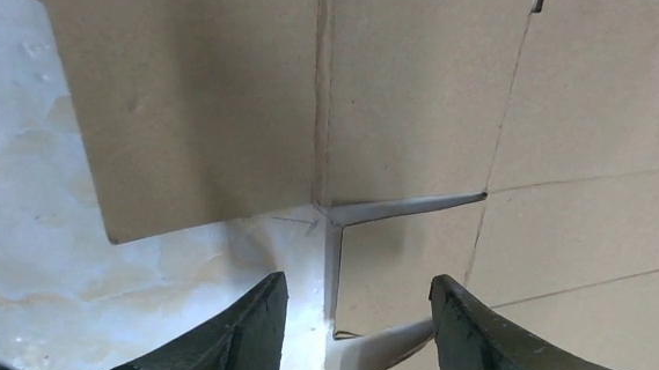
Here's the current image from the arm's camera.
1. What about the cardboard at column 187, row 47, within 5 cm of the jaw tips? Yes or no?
no
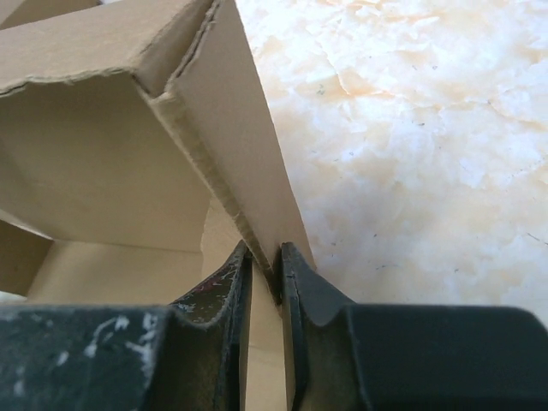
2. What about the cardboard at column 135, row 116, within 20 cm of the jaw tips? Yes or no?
yes
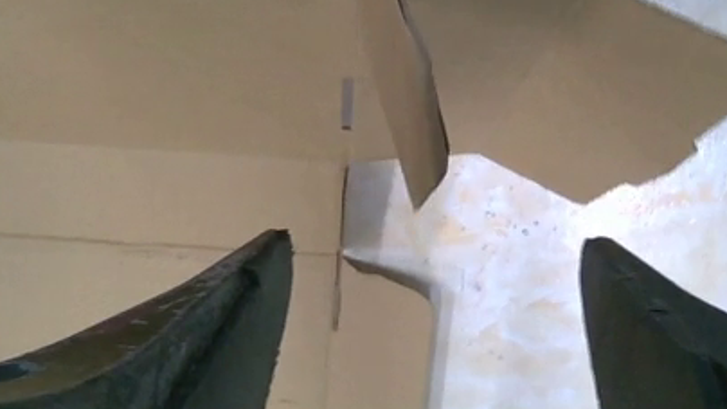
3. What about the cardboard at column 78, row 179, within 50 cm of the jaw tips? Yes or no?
yes
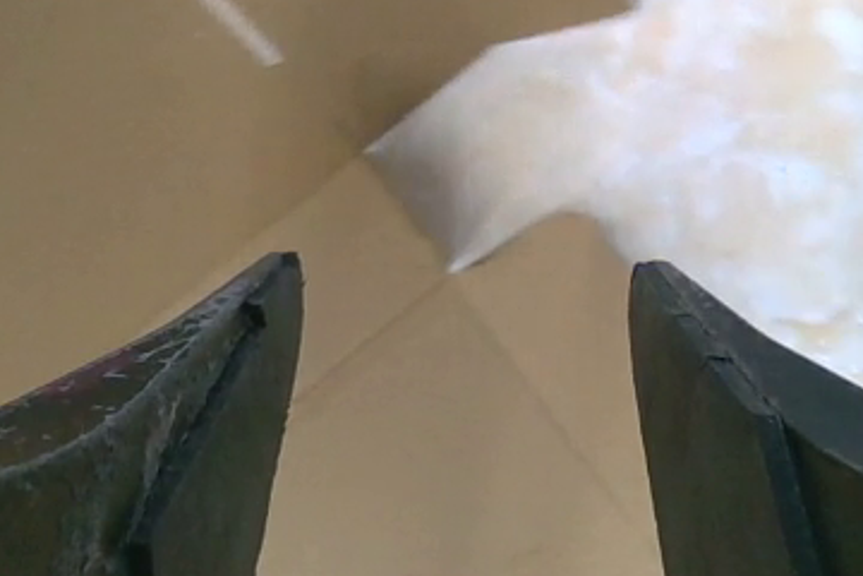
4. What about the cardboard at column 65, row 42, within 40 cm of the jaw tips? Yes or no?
yes
